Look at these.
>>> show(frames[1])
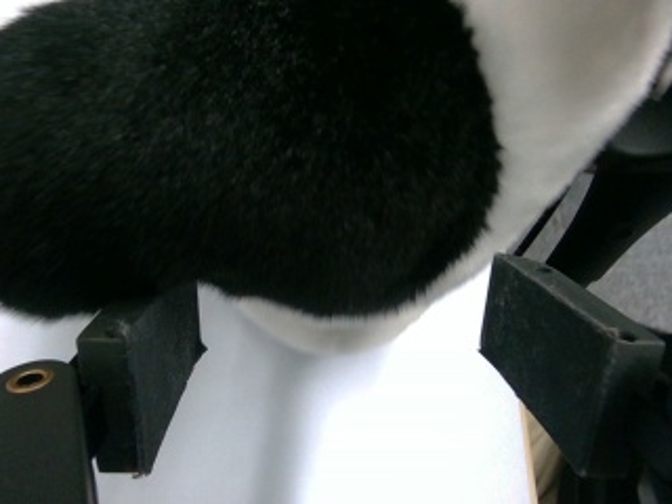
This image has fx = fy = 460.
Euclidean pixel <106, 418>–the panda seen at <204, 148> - 53 millimetres
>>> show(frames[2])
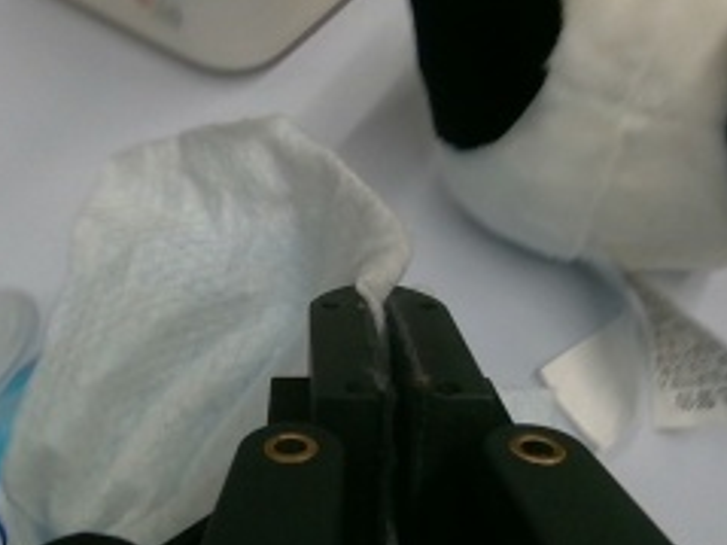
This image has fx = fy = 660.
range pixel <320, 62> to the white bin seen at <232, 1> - 63 millimetres
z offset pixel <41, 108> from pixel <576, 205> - 64 millimetres
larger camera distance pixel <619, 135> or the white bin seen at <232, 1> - the white bin seen at <232, 1>
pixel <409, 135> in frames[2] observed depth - 301 millimetres
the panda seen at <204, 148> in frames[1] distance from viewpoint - 90 millimetres
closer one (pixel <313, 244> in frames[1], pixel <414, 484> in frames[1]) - pixel <313, 244> in frames[1]
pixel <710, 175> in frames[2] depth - 207 millimetres
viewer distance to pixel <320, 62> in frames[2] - 322 millimetres
